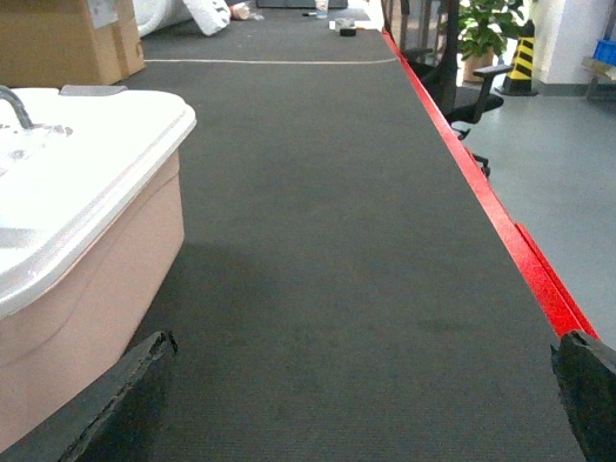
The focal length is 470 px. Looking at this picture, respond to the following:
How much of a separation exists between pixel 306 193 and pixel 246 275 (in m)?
0.210

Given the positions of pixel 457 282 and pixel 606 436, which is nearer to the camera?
pixel 606 436

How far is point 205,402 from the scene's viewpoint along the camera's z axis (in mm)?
349

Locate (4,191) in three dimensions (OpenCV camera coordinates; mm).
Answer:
(-187, -25, 293)

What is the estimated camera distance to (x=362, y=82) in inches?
47.07

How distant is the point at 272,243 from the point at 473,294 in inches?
8.84

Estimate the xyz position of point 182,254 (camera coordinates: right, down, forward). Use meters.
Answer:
(-0.138, 0.026, 0.521)

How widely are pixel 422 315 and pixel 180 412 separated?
22.3 cm

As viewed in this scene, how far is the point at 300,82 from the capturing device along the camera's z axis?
47.31 inches

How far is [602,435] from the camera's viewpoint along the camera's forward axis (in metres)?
0.083

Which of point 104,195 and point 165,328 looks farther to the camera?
point 165,328

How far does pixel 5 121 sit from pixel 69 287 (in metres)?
0.210

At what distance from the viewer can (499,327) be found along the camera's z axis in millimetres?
415

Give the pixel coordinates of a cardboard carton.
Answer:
[31, 17]

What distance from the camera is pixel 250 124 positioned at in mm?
929

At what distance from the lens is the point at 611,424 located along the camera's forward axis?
8.0 cm

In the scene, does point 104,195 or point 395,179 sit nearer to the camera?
point 104,195

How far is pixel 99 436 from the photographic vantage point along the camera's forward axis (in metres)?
0.076
